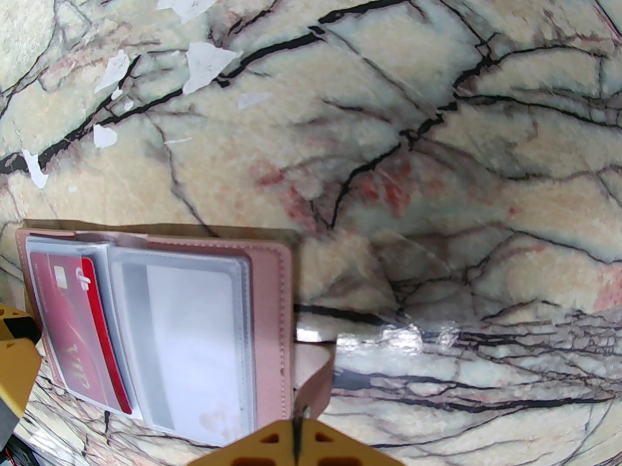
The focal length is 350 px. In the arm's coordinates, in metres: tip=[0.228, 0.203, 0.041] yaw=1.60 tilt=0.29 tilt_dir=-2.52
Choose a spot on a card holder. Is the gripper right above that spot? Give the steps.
Card holder: at (269, 330)
Spot straight below the gripper: (323, 338)
Gap right in the picture ≈ -0.019 m
Gap up in the picture ≈ 0.007 m
Picture right, in the arm's axes = (cos(yaw), sin(yaw)) = (cos(1.60), sin(1.60)) = (-0.029, 1.000)
Picture up, in the arm's axes = (-sin(yaw), cos(yaw)) = (-1.000, -0.029)
Move = gap right × picture right + gap up × picture up = -0.019 × (-0.029, 1.000) + 0.007 × (-1.000, -0.029) = (-0.006, -0.019) m
Goal = tip + move = (0.228, 0.203) + (-0.006, -0.019) = (0.222, 0.184) m
Distance to move = √((-0.006)² + (-0.019)²) = 0.01992 m
Lined up (within 0.02 m)? 0.01992 < 0.02, so yes
